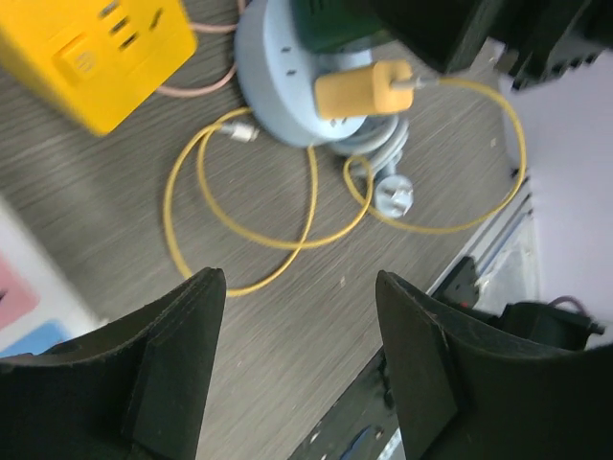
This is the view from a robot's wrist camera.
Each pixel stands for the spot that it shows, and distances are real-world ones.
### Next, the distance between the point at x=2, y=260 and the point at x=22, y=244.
0.9 centimetres

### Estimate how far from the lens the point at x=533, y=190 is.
59.5 centimetres

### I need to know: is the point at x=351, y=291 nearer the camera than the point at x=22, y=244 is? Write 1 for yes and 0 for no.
0

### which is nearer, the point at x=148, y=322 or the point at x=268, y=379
the point at x=148, y=322

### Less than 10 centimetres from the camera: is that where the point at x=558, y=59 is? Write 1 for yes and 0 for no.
0

